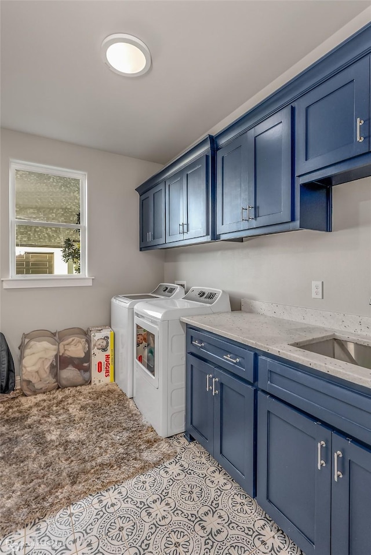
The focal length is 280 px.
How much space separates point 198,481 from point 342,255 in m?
1.63

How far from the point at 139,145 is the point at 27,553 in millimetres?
3360

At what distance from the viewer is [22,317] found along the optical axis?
297cm

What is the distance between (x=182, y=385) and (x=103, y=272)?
1824 millimetres

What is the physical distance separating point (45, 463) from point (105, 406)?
768 mm

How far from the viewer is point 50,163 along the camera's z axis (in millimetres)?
3076

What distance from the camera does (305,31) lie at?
5.47 feet

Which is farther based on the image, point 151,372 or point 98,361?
point 98,361

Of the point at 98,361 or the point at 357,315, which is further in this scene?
the point at 98,361

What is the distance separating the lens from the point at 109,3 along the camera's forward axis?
1.50 metres

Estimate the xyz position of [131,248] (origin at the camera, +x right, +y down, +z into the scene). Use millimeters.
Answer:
(-689, -369, 3600)

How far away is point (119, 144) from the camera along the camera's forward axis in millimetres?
3160

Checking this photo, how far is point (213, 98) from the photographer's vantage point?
2.32 metres

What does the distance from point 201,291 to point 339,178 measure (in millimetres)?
1520

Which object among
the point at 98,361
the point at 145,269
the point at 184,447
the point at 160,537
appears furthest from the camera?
the point at 145,269

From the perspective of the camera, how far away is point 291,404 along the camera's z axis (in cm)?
127

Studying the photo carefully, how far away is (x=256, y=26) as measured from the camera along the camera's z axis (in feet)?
5.37

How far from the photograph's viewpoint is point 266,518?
1.46m

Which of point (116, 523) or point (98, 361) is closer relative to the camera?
point (116, 523)

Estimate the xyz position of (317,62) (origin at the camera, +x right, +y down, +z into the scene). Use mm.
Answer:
(668, -1083, 1412)

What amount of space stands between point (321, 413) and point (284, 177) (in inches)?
48.7

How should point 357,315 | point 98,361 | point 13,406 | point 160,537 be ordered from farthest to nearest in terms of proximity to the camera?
point 98,361 > point 13,406 > point 357,315 > point 160,537

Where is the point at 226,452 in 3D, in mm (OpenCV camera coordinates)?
(247, 1058, 1689)
